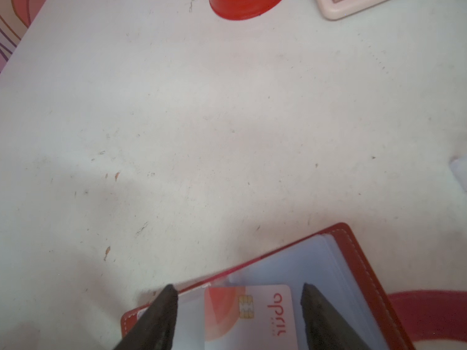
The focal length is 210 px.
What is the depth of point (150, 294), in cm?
15.2
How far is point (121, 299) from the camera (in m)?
0.16
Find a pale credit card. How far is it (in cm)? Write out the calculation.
Location: (249, 314)
Edges: (205, 324), (295, 324)
Size in the image = 295 - 205 = 90 px
Actual size ≈ 5.4 cm
Depth = focal length * actual size / size in the image = 210 * 5.4 / 90 = 12.6 cm
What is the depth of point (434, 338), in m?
0.11
